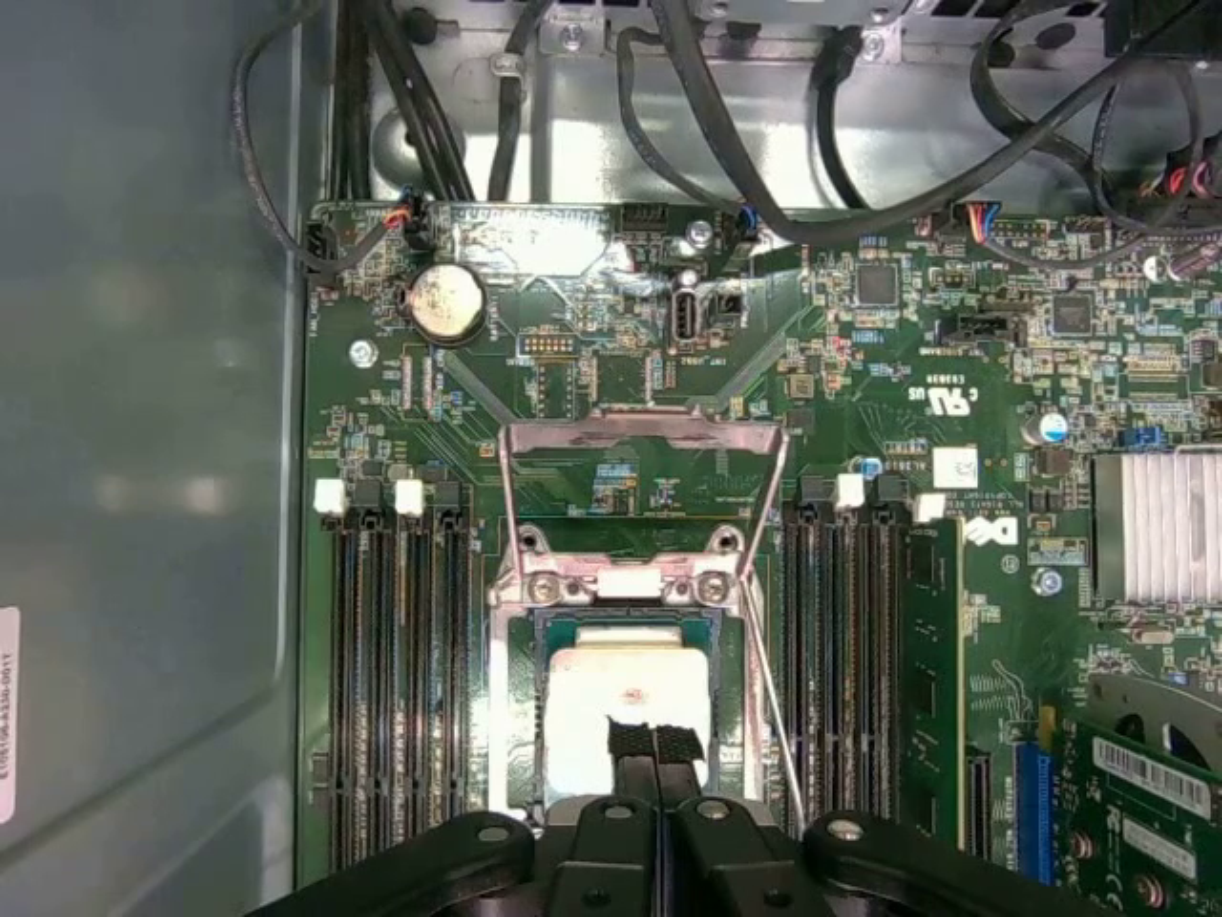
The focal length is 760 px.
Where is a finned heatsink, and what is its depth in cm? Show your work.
Position in the image: (1154, 526)
Endpoints: (1158, 453), (1158, 602)
Size in the image = 602 - 453 = 149 px
True size ≈ 4.1 cm
Distance from the camera = focal length * true size / size in the image = 760 * 4.1 / 149 = 20.9 cm
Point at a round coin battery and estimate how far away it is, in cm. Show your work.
Position in the image: (447, 300)
Endpoints: (425, 269), (469, 336)
Size in the image = sqrt((469 - 425)^2 + (336 - 269)^2) = 80 px
True size ≈ 2.2 cm
Distance from the camera = focal length * true size / size in the image = 760 * 2.2 / 80 = 20.9 cm
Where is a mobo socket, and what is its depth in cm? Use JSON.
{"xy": [623, 587], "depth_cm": 20.8}
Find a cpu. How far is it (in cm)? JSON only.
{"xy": [615, 694], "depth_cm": 19.8}
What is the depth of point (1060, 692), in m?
0.216
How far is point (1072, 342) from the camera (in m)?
0.221
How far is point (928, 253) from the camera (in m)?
0.221
